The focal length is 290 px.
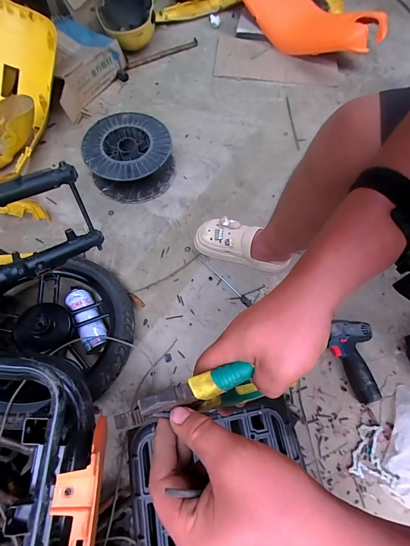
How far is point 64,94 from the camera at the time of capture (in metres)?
1.038

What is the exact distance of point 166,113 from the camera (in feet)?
3.771

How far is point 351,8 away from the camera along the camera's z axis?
1897 millimetres

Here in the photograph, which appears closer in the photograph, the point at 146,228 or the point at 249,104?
the point at 146,228

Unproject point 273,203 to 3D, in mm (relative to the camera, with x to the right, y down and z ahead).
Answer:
(228, -231, 956)

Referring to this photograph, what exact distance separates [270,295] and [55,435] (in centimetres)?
32.9

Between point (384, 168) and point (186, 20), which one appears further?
point (186, 20)

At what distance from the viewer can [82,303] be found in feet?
2.385

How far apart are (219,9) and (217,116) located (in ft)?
3.726

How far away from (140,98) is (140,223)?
609 millimetres

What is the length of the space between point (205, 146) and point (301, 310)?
0.990 meters

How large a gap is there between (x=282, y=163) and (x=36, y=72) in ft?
3.079

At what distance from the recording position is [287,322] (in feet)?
0.709

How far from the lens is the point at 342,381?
72.5 cm

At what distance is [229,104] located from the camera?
48.98 inches

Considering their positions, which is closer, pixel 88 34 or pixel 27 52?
pixel 27 52

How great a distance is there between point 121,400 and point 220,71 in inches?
56.51

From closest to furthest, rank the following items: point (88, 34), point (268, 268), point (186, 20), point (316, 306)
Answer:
point (316, 306), point (268, 268), point (88, 34), point (186, 20)

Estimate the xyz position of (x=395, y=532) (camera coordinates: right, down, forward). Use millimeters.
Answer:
(109, 149, 164)

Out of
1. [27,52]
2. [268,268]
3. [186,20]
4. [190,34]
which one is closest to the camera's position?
[268,268]

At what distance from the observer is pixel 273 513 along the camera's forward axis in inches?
6.37

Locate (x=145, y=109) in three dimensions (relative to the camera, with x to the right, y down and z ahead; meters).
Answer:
(-0.238, -0.661, 1.155)

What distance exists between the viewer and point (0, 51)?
977mm
